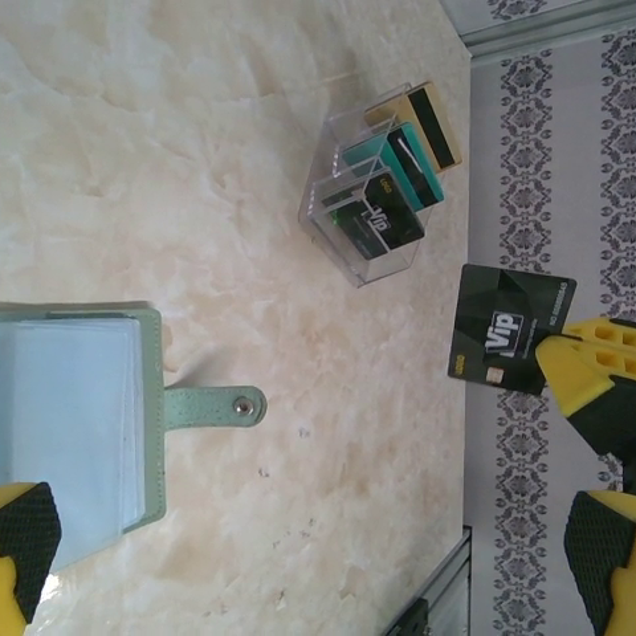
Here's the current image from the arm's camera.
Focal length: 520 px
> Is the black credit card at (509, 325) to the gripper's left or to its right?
right
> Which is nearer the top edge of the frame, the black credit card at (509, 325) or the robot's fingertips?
the black credit card at (509, 325)
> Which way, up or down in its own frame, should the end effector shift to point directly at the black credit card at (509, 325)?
down
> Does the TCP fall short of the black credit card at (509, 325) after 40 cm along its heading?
nope
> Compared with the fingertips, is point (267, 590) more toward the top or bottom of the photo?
bottom
